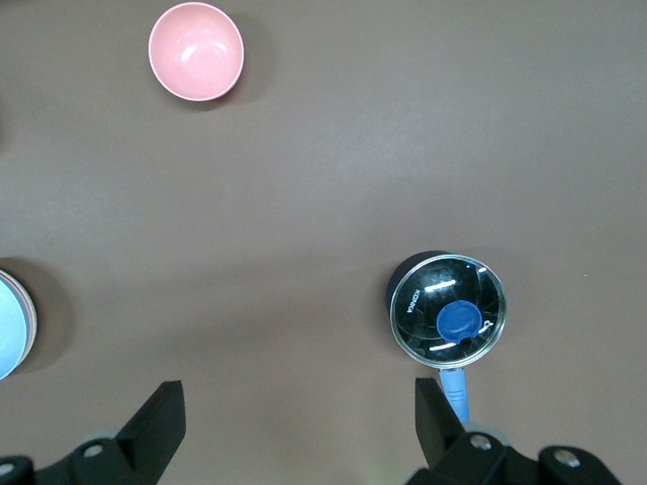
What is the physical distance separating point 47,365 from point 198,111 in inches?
19.63

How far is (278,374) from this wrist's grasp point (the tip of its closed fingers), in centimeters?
52.7

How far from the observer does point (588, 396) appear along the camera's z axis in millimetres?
667

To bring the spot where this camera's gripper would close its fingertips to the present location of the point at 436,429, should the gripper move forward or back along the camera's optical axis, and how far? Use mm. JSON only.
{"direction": "back", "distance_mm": 46}

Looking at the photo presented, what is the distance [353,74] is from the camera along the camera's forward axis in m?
0.60

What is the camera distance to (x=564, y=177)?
0.62m

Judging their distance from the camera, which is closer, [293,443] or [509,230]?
[509,230]

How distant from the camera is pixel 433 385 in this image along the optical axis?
0.457ft

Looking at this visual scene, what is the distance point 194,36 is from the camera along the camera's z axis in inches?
22.71

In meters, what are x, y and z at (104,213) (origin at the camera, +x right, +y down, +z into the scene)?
(-0.359, -0.049, 0.630)

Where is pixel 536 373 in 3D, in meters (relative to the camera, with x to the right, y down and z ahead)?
(0.359, 0.221, 0.663)

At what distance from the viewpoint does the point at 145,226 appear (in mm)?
632

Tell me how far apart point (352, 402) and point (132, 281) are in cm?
42.0

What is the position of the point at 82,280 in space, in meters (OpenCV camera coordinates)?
(-0.403, 0.060, 0.642)

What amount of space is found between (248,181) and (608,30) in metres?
0.60

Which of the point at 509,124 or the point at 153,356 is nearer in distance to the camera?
the point at 509,124

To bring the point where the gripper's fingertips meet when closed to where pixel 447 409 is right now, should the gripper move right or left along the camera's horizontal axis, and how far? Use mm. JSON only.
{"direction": "right", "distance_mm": 49}

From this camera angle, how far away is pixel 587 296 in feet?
2.12

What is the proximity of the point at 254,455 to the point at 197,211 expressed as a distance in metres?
0.43

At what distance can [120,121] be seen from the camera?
61.3 centimetres

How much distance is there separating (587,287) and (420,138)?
1.228 ft

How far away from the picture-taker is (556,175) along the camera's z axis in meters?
0.62

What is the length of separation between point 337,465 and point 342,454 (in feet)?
0.07

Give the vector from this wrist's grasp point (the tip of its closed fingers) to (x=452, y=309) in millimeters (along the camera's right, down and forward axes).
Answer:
(181, 29, 363)
